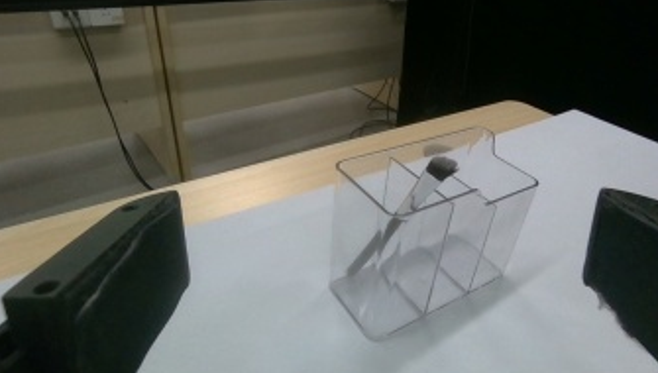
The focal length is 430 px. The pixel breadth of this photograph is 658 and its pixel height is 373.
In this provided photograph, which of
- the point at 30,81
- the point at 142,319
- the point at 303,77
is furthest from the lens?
the point at 303,77

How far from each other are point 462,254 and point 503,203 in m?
0.041

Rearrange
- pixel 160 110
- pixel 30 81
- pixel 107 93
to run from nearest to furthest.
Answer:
pixel 30 81 → pixel 107 93 → pixel 160 110

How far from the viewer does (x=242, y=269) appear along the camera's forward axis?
31.8cm

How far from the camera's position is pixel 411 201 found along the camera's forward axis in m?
0.214

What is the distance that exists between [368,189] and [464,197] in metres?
0.062

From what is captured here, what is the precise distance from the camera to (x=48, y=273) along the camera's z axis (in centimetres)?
6.2

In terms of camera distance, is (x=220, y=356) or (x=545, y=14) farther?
(x=545, y=14)

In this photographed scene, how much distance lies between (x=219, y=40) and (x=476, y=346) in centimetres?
136.7

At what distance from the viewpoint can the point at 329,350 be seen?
264mm

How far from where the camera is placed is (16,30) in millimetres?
1085

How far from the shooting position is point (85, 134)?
129.6cm

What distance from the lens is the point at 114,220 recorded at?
0.077 metres

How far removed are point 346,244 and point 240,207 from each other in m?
0.182

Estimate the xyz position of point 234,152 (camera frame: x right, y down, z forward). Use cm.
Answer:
(-39.1, -14.4, 178.4)

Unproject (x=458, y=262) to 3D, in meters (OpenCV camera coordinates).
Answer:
(0.083, 0.048, 0.270)

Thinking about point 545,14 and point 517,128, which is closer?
point 517,128

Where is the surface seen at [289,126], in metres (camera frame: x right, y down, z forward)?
(-0.182, -0.280, 1.993)

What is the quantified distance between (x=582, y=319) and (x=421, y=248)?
0.148m

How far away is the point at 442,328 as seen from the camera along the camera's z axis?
28.1 cm

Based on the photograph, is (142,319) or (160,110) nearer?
(142,319)

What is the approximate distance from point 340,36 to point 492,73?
2.040 feet

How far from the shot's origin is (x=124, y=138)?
5.303 feet
